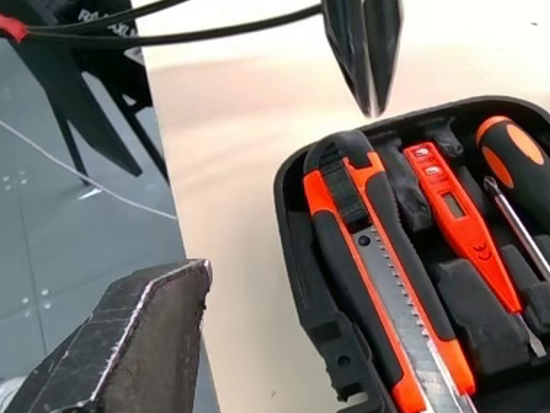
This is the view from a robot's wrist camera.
Before I do anything, I need to know how wide the tester is.

1.8 cm.

Depth of the knife from the viewer?

22.0 cm.

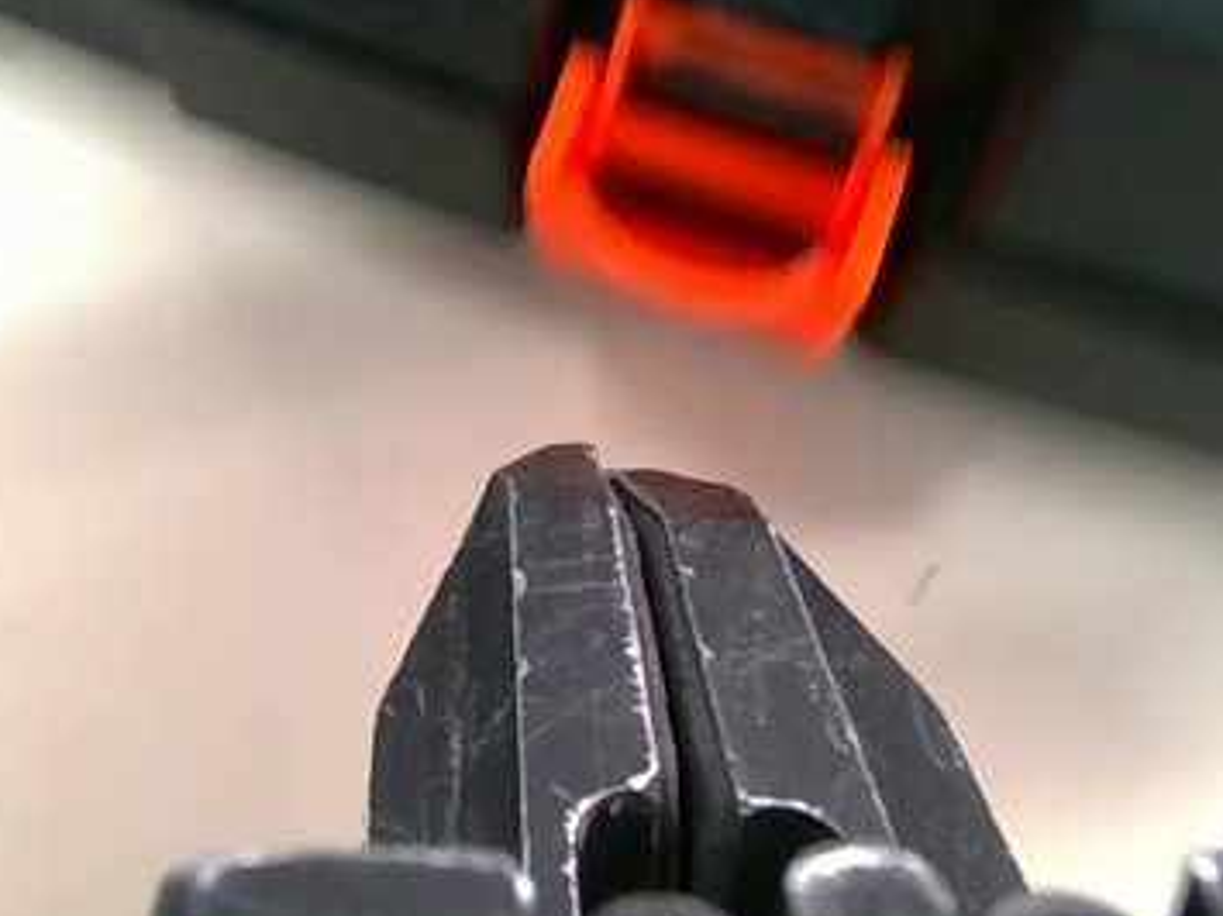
Before I do anything, I need to know how wide the small orange latch is.

2.9 cm.

Depth of the small orange latch from the viewer?

11.1 cm.

